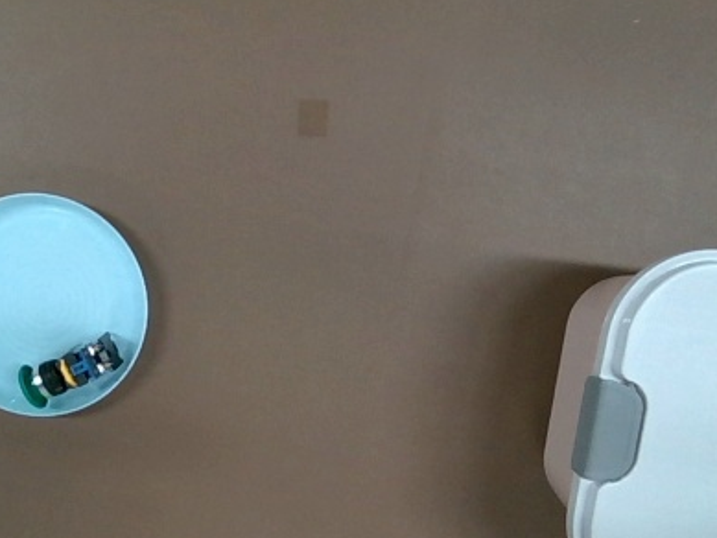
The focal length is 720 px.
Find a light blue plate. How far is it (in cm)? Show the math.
Position in the image: (23, 288)
Edges: (37, 194), (37, 417)
Span in the image = 417 - 194 = 223 px
True span ≈ 18.5 cm
Distance = focal length · true span / span in the image = 720 · 18.5 / 223 = 59.7 cm
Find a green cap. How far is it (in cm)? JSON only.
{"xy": [72, 371], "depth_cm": 57.2}
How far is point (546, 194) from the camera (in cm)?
57.4
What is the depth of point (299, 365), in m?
0.60
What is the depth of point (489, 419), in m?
0.60
